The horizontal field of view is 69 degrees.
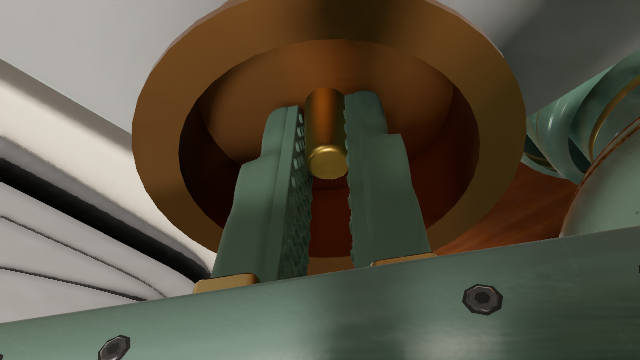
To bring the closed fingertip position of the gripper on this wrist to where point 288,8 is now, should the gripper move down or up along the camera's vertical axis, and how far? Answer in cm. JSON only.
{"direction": "up", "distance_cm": 1.8}

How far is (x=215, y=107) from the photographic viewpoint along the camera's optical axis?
0.155m

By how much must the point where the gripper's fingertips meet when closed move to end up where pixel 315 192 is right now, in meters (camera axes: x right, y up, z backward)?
(-0.004, -0.022, -0.033)

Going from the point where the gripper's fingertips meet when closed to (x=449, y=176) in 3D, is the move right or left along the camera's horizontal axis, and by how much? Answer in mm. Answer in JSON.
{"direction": "right", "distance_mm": 39}

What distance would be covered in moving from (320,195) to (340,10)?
0.095 meters

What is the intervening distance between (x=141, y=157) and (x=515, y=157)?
10.3 cm

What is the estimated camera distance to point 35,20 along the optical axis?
0.157 m

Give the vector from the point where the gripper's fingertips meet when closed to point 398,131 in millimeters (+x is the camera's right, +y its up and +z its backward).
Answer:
(25, 0, -13)

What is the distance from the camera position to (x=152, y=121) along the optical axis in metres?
0.118

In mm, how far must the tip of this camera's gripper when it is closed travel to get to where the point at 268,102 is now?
21

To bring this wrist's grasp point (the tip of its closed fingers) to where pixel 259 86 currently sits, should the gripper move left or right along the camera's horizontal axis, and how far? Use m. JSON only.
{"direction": "left", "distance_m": 0.022}

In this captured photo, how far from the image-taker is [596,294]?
5.5cm

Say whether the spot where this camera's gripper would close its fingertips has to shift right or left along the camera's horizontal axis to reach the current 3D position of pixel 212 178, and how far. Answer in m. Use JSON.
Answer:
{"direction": "left", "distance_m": 0.039}

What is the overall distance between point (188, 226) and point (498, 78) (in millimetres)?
100

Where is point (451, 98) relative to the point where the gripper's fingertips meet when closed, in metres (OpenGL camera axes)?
(0.041, 0.010, -0.003)

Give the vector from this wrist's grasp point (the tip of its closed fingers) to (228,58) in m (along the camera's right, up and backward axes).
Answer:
(-0.023, 0.010, 0.046)

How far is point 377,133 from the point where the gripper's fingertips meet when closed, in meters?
0.034

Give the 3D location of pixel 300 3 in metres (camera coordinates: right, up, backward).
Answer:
(-0.004, 0.037, -0.097)

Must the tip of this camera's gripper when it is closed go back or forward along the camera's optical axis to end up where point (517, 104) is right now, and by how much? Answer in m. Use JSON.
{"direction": "back", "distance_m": 0.034}

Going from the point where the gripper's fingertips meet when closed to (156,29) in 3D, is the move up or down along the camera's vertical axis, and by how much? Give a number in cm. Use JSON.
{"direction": "up", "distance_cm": 3.4}
